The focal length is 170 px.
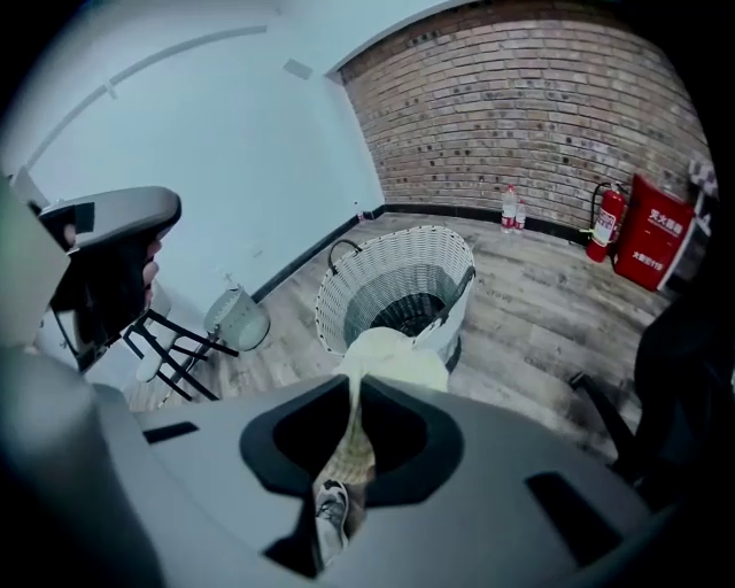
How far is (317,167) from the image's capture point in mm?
1172

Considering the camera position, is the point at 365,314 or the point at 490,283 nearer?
the point at 365,314

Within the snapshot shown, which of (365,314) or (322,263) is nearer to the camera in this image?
(365,314)

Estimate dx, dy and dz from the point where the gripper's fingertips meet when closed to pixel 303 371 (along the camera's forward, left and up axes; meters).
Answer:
(0.618, 0.250, -0.280)

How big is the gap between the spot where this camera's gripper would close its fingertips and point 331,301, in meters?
0.36

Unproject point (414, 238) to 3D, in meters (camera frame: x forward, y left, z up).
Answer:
(0.500, -0.161, 0.180)

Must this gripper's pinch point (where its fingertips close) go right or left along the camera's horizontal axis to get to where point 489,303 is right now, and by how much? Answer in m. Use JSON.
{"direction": "right", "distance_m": 0.550}

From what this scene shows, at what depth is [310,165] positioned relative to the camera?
113.5 centimetres

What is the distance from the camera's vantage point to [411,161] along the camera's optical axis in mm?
1089

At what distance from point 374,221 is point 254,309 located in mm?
1274

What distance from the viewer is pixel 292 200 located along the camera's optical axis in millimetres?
1165

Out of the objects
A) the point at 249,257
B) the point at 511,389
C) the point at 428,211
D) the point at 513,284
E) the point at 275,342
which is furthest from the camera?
the point at 428,211

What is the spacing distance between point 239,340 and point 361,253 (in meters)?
0.86

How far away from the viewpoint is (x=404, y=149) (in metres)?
1.05

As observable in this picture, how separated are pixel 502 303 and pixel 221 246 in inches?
63.57

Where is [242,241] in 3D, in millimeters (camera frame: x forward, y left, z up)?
(1048, 825, 389)

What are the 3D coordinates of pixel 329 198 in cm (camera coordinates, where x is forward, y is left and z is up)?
(134.8, 27.2, 84.5)

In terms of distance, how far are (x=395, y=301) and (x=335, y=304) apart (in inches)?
9.52

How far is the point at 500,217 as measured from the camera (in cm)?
92.2

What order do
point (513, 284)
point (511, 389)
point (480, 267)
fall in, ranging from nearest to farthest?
point (511, 389)
point (513, 284)
point (480, 267)

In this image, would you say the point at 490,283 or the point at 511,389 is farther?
the point at 490,283

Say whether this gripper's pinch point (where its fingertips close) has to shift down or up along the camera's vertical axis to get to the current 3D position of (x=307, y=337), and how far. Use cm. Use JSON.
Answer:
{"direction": "down", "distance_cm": 15.3}

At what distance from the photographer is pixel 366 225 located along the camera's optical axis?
5.103ft

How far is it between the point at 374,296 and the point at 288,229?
3.372ft

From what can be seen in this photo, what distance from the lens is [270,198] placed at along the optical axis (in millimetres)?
1056

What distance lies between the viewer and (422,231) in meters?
0.48

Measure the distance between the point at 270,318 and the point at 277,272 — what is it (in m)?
0.41
